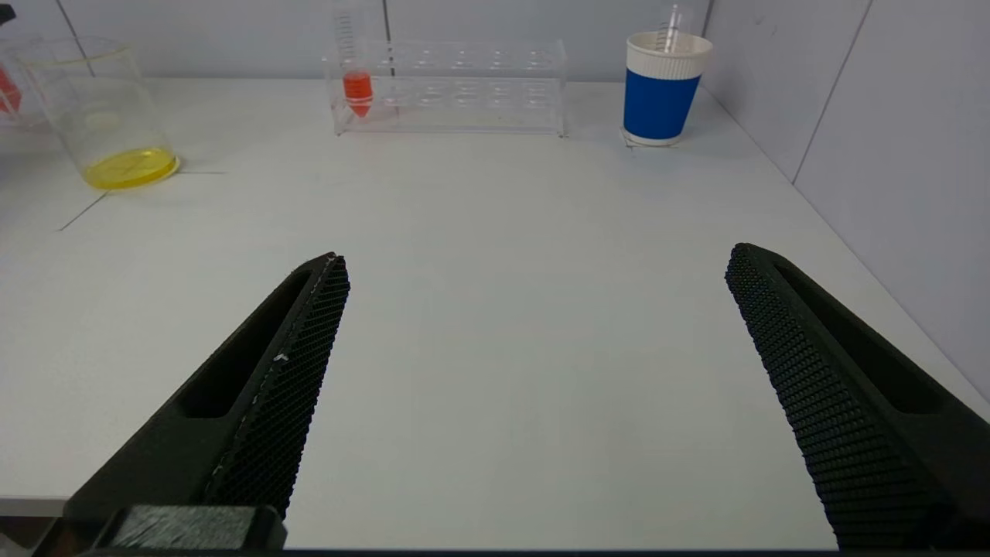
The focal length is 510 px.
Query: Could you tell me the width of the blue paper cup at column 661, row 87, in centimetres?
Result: Around 6.3 centimetres, I'd say.
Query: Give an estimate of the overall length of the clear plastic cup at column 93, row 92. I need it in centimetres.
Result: Around 13.6 centimetres long.
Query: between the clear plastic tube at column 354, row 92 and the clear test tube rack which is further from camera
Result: Farther: the clear test tube rack
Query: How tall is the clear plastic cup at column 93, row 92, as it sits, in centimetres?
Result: It's 10.4 centimetres tall.
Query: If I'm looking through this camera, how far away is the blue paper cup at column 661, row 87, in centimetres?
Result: About 45.7 centimetres.
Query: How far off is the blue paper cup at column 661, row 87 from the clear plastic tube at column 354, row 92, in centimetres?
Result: 29.8 centimetres or so.
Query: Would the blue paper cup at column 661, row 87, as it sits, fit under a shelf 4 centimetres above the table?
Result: no
